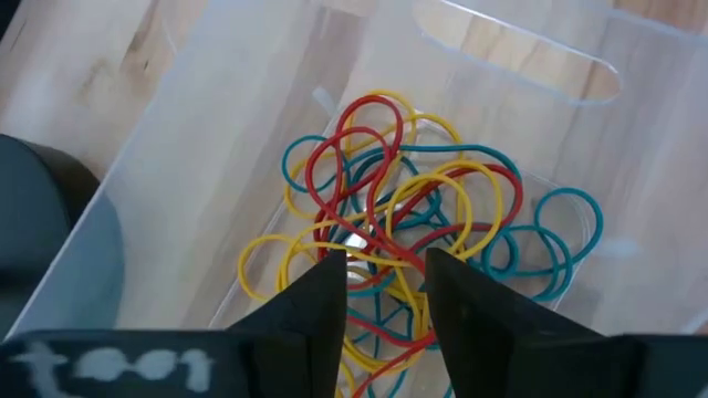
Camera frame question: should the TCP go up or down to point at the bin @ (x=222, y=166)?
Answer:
Up in the wrist-cam view.
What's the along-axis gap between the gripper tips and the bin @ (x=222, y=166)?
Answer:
Close to 0.076 m.
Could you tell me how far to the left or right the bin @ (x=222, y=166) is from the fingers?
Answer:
0.076 m left or so.
